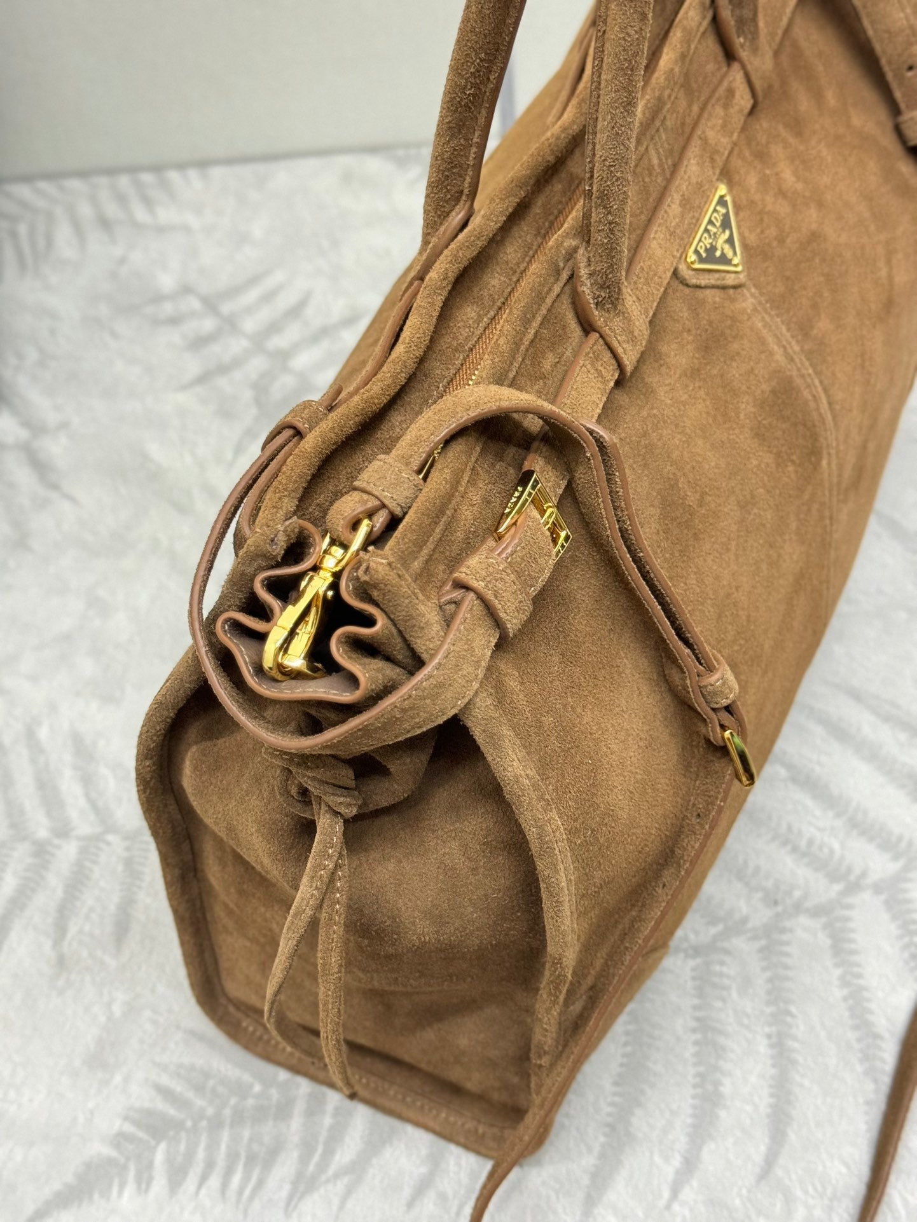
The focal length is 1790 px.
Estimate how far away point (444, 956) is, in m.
0.637
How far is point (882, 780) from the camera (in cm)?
81.1
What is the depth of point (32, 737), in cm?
85.8
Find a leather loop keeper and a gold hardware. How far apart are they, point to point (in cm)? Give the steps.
Leather loop keeper: at (506, 573), depth ~ 58.5 cm
Gold hardware: at (310, 611), depth ~ 57.2 cm
Offset across the image ~ 6.5 cm
Depth offset = 58.5 - 57.2 = 1.3 cm
Straight-line distance = sqrt(offset across the image**2 + depth offset**2) = sqrt(6.5**2 + 1.3**2) = 6.6 cm
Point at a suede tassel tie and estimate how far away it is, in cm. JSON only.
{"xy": [330, 945], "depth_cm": 60.8}
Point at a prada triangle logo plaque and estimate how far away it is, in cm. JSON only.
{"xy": [717, 237], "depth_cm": 69.9}
